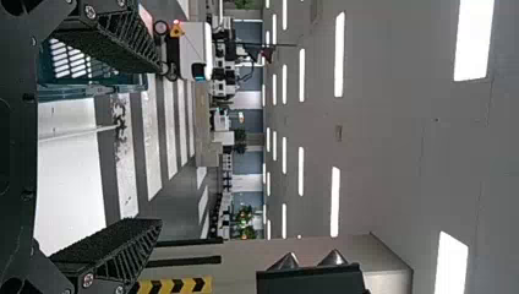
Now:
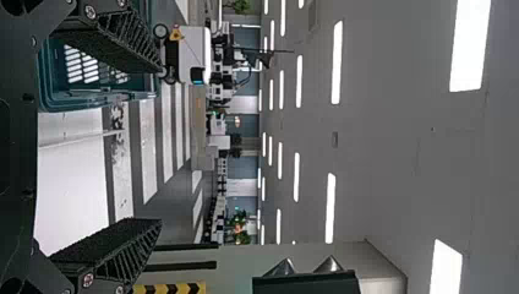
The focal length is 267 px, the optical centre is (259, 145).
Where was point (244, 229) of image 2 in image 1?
[250, 224]
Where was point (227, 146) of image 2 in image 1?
[231, 142]
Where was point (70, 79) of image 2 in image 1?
[57, 74]
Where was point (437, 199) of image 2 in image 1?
[442, 190]
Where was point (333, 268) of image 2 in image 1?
[337, 262]
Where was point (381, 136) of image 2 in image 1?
[385, 128]
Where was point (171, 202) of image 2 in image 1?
[177, 199]
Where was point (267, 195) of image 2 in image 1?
[272, 190]
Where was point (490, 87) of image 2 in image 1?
[496, 75]
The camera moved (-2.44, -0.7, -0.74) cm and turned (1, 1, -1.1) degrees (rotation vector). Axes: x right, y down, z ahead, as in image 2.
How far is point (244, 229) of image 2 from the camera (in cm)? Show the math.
Same point in image 1: (250, 224)
Lens distortion: small
With the camera's turn undone = (250, 224) rotated by (-1, -1, 1.1) degrees = (244, 229)
Parallax in x = 244 − 244 = 0 px, too small to triangulate
Depth by eye ≈ 1024.3 cm
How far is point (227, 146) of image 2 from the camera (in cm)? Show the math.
Same point in image 1: (231, 142)
Lens distortion: small
With the camera's turn undone = (231, 142) rotated by (-1, -1, 1.1) degrees = (226, 146)
Parallax in x = 226 − 227 = -1 px, too small to triangulate
Depth by eye ≈ 1045.1 cm
